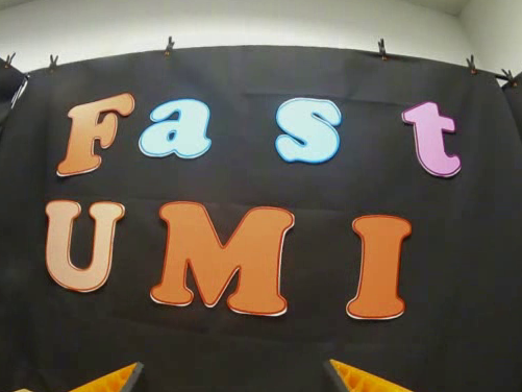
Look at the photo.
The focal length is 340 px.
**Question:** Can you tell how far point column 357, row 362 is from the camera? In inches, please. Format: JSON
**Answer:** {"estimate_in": 30.1}

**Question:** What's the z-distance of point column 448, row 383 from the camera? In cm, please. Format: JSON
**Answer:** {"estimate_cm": 71.2}

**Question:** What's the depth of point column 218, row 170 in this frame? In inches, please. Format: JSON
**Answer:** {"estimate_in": 39.1}

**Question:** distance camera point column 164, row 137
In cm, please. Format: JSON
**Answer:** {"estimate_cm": 105.5}

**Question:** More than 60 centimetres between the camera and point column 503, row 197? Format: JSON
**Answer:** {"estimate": true}

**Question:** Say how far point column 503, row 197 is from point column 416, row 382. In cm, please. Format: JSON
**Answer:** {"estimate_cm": 70.2}

